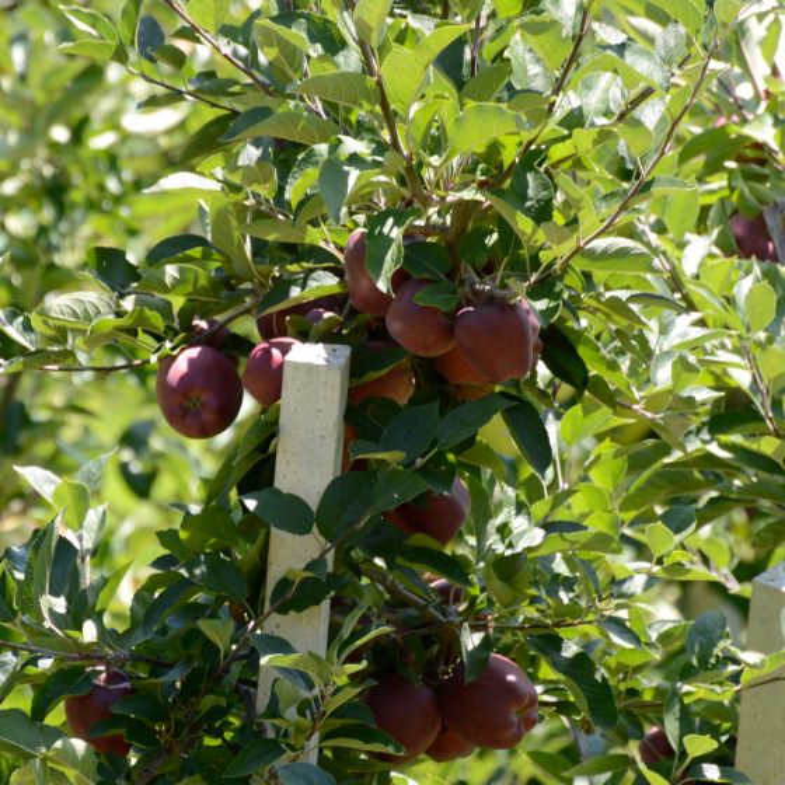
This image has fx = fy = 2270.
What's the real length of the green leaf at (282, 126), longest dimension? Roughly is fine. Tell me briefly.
around 0.1 meters
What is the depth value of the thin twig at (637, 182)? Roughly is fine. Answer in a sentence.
I'd estimate 1.9 meters.
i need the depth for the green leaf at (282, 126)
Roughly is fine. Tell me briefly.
Around 1.9 meters.
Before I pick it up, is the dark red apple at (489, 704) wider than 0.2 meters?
Nope
